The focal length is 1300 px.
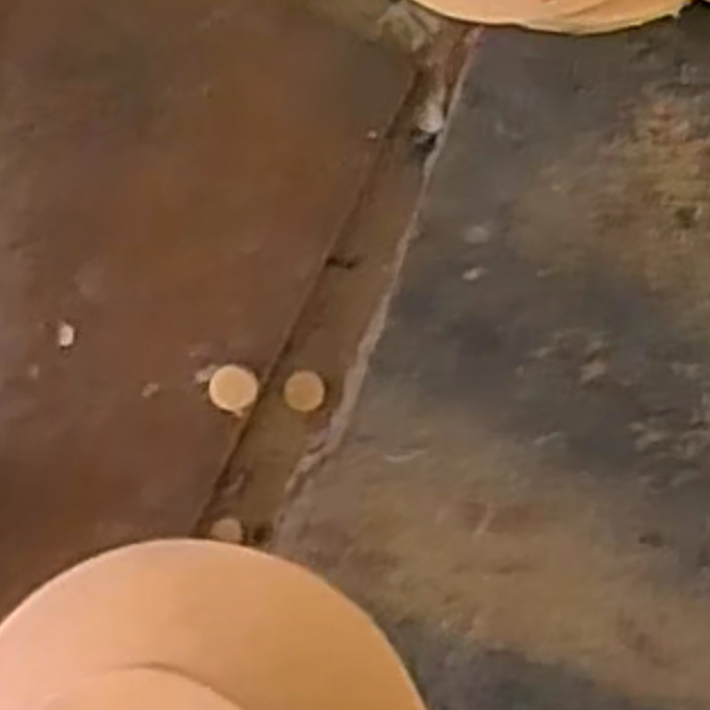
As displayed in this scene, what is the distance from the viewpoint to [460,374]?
0.40 metres

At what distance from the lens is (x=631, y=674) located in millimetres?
405

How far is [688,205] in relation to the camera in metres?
0.39

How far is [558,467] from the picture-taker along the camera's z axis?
39.8cm

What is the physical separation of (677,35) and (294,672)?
0.723ft

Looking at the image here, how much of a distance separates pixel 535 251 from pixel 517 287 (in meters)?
0.01

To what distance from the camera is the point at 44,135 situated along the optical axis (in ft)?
1.33

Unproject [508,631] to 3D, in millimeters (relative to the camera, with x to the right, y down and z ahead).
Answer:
(48, 85, 405)

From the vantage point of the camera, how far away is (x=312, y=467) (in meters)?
0.41

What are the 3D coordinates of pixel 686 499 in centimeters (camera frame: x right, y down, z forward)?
(10.1, 4.4, 39.5)

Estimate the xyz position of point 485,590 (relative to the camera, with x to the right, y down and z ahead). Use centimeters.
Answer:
(4.1, 7.2, 40.3)

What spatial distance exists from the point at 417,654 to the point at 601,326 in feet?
0.38

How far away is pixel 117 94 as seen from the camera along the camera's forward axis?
1.329ft

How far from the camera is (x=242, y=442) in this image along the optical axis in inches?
16.21

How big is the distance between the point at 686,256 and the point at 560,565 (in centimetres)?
10.3

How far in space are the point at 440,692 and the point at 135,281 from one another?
0.16m

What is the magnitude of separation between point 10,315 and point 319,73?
12.1 centimetres

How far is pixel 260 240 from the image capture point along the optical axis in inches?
15.77
